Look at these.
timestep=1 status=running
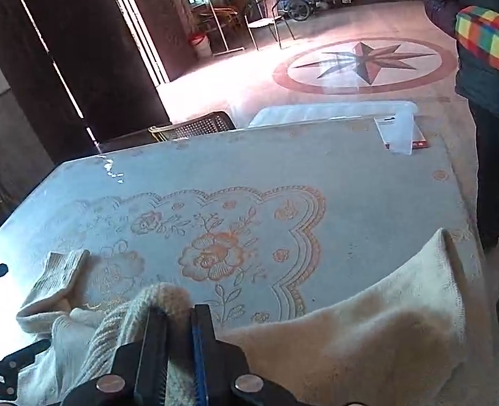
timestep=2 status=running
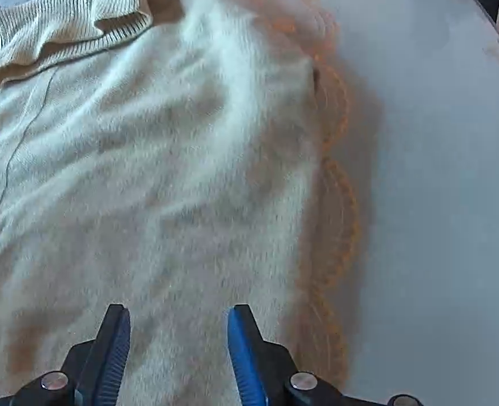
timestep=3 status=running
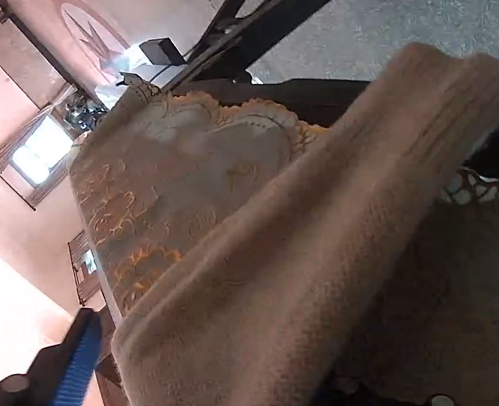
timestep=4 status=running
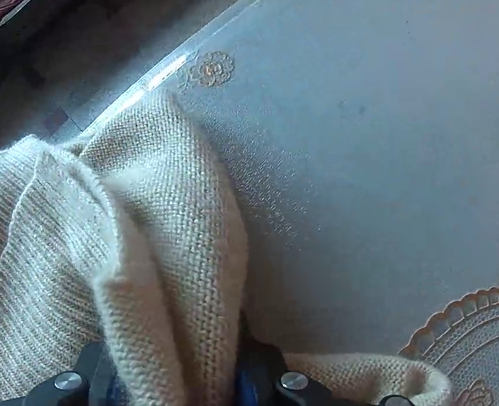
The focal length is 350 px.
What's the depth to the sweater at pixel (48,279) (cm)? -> 11.3 cm
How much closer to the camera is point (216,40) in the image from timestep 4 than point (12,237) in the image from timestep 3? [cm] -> 571.8 cm
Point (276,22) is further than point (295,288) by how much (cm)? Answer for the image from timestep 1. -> 476.5 cm
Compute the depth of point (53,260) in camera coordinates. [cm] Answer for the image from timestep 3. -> 661.0 cm
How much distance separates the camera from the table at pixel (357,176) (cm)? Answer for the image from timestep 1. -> 49.5 cm
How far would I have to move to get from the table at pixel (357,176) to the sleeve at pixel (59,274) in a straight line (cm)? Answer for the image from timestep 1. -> 47.2 cm
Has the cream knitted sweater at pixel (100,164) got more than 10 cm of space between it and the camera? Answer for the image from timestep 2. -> yep
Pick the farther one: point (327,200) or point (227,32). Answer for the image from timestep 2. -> point (227,32)
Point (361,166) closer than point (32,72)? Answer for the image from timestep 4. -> yep
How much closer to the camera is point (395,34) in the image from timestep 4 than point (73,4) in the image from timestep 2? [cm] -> 10.0 cm
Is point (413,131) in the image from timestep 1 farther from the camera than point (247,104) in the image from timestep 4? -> yep
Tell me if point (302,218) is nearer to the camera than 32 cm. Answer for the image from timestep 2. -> yep
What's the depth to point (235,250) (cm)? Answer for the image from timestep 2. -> 16.9 cm
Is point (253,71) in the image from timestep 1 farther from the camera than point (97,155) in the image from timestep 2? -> yep
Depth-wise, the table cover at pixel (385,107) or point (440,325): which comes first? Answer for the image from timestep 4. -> point (440,325)
